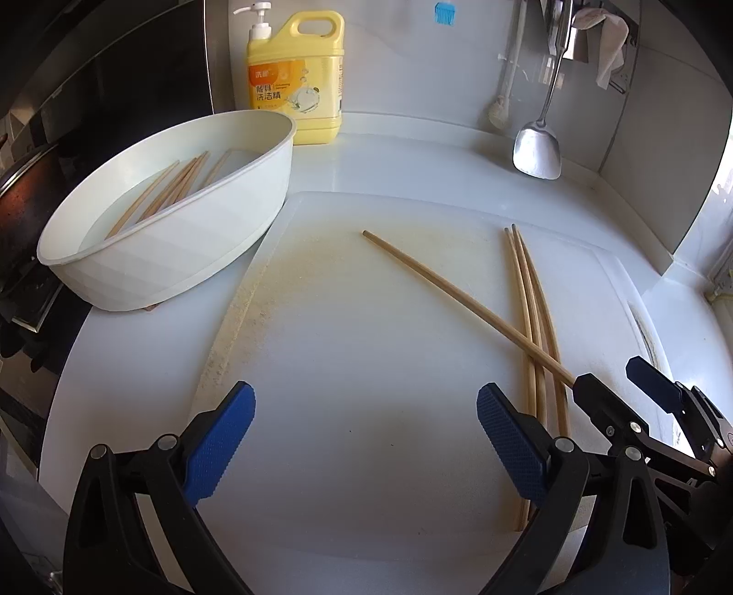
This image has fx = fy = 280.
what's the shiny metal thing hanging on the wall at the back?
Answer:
a metal spatula
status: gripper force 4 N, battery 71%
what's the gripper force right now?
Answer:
4 N
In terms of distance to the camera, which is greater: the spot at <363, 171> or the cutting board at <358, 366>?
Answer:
The spot at <363, 171>
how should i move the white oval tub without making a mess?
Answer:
keep it level and go slowly
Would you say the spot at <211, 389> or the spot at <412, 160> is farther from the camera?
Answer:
The spot at <412, 160>
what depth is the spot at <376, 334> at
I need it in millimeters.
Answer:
159 millimeters
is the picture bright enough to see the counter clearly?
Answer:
yes, it's well lit
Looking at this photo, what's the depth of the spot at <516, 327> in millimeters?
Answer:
166 millimeters
